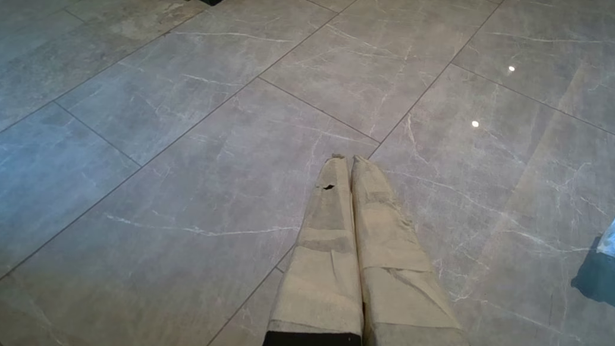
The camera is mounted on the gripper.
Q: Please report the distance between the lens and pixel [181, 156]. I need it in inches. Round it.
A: Relative to the camera, pixel [181, 156] sits at a depth of 37in.
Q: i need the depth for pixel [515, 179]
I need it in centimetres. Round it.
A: In this image, the depth of pixel [515, 179] is roughly 91cm.
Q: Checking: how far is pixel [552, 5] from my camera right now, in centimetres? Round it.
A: The range from the camera to pixel [552, 5] is 138cm.
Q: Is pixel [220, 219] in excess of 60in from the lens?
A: no
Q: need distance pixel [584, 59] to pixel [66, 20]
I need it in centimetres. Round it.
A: Pixel [66, 20] lies at a distance from pixel [584, 59] of about 166cm.
